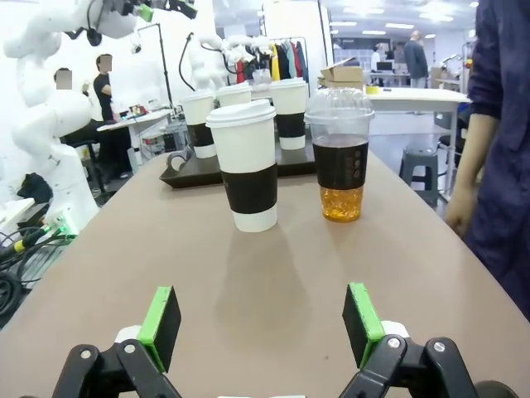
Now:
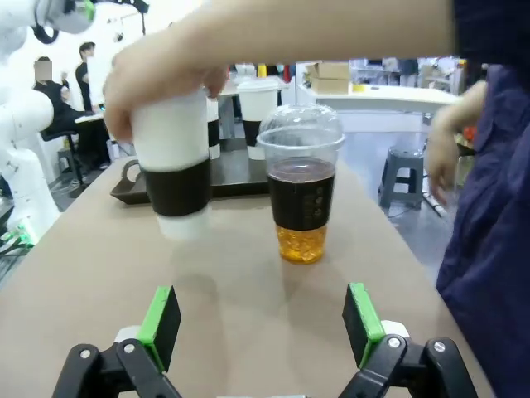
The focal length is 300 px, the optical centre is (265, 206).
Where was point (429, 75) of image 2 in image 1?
[438, 77]
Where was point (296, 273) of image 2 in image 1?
[338, 231]
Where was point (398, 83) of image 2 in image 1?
[409, 85]
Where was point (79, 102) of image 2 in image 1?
[98, 112]
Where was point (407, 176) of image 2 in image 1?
[423, 174]
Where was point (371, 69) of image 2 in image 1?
[382, 73]
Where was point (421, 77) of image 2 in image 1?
[430, 79]
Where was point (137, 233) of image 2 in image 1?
[189, 208]
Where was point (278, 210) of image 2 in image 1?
[322, 174]
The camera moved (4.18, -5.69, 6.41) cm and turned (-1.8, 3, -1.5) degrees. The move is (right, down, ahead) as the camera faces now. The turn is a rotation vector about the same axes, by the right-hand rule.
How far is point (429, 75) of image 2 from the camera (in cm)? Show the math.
Same point in image 1: (438, 77)
Lens distortion: too large to triangulate
Depth: about 495.9 cm
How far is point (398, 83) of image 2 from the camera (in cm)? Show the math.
Same point in image 1: (409, 85)
Lens distortion: too large to triangulate
Depth: about 525.7 cm
